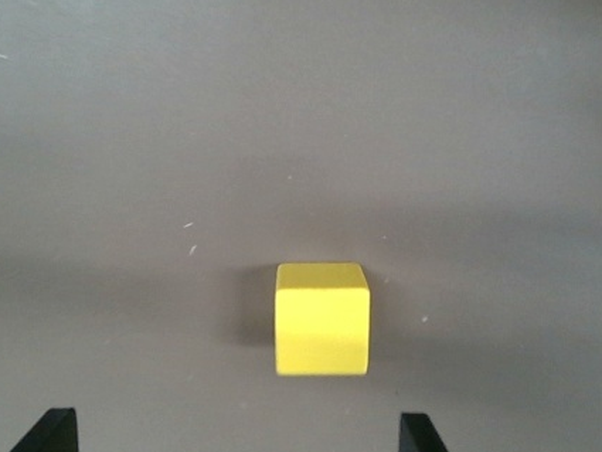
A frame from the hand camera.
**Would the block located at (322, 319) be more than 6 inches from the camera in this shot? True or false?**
True.

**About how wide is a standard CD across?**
A standard CD is about 12 centimetres across.

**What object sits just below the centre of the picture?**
A yellow block

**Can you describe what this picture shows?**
A yellow block rests on a plain grey surface, with two dark gripper tips poking in at the bottom edge.

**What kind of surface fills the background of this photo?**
It is a plain, smooth grey surface with a few small pale specks.

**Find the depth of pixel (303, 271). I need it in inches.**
12.5 inches.

